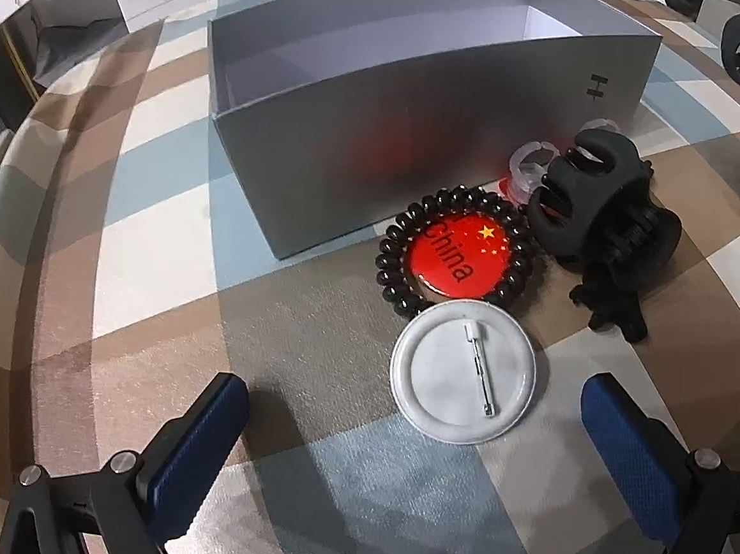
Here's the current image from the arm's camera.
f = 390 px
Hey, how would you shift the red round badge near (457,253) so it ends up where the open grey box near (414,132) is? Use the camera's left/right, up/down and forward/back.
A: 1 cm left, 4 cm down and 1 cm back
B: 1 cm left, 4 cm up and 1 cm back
B
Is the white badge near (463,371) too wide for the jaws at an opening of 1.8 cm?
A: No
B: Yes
B
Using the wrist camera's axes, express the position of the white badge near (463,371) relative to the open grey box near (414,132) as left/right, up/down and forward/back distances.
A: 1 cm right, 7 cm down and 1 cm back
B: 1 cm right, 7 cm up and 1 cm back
A
